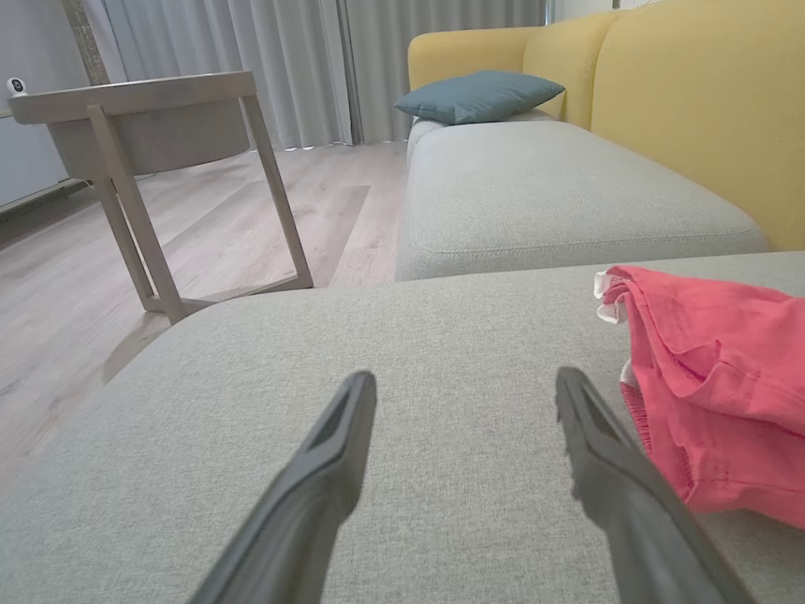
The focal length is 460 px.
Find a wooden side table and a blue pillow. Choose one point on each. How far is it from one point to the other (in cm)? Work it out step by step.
Wooden side table: at (137, 110), depth ≈ 76.5 cm
Blue pillow: at (477, 94), depth ≈ 159.3 cm
Difference in the image plane ≈ 77.6 cm
Depth difference = 159.3 - 76.5 = 82.8 cm
Distance = √(difference in the image plane² + depth difference²) = √(77.6² + 82.8²) = 113.5 cm
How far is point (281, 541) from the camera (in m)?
0.065
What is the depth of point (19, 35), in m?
2.257
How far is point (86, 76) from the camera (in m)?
2.589
